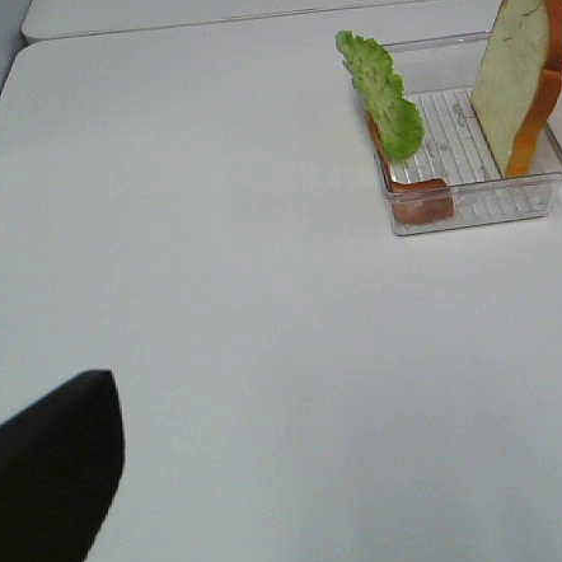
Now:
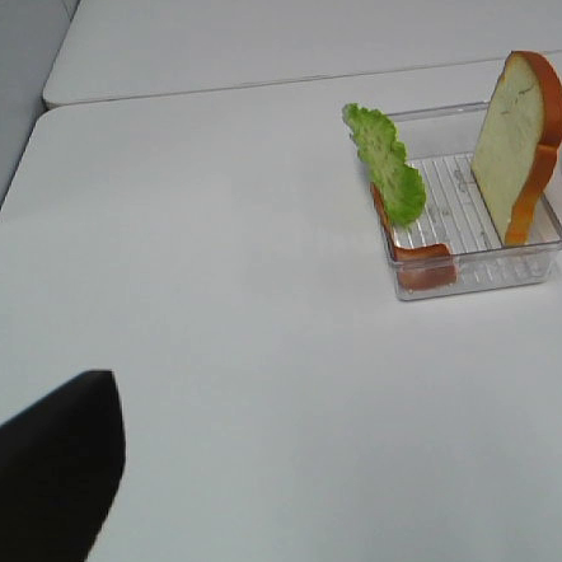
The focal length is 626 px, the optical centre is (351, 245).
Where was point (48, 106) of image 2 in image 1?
[28, 41]
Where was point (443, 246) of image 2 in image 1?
[440, 180]
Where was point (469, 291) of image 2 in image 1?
[468, 226]
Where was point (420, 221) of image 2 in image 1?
[417, 156]
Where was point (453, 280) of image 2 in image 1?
[451, 214]
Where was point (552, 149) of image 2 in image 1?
[557, 74]
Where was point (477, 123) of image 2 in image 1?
[477, 55]
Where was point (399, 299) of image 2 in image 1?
[395, 234]
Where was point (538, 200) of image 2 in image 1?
[541, 130]
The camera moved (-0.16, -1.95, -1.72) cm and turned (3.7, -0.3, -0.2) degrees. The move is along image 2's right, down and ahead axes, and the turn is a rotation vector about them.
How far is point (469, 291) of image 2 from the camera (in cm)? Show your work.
Match in image 1: (468, 226)
Lens distortion: small
With the camera's turn undone = (468, 226) rotated by (-3.7, 0.3, 0.2) degrees = (471, 267)
Disparity in y = 267 − 291 = -24 px
Pixels from centre = 267 − 245 = 22 px
Depth = (focal length × move down − pixels from centre × move ahead) / disparity = (626 × (-1.95) − 22 × (-1.72)) / (-24) = (-1220.7 − (-37.84)) / (-24) = -1182.86 / (-24) = 49.3 cm
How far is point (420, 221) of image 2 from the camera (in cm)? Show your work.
Match in image 1: (417, 156)
Lens distortion: small
With the camera's turn undone = (417, 156) rotated by (-3.7, 0.3, 0.2) degrees = (420, 197)
Disparity in y = 197 − 221 = -24 px
Pixels from centre = 197 − 245 = -48 px
Depth = (focal length × move down − pixels from centre × move ahead) / disparity = (626 × (-1.95) − (-48) × (-1.72)) / (-24) = (-1220.7 − 82.56) / (-24) = -1303.26 / (-24) = 54.3 cm
